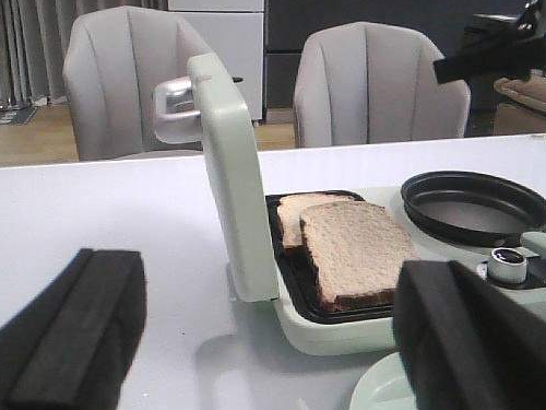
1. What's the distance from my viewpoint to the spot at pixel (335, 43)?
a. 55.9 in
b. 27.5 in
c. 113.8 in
a
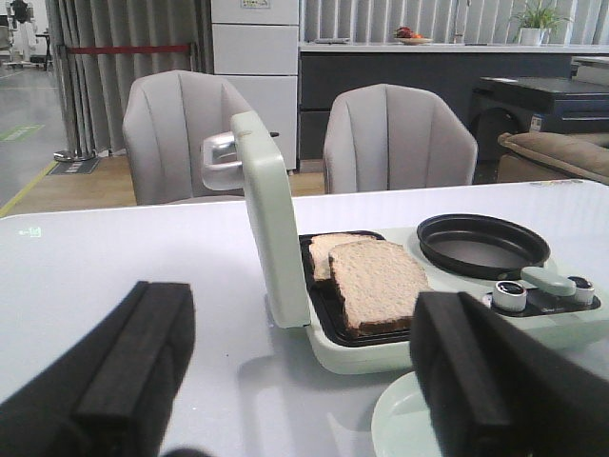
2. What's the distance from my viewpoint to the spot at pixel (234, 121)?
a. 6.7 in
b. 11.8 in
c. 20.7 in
c
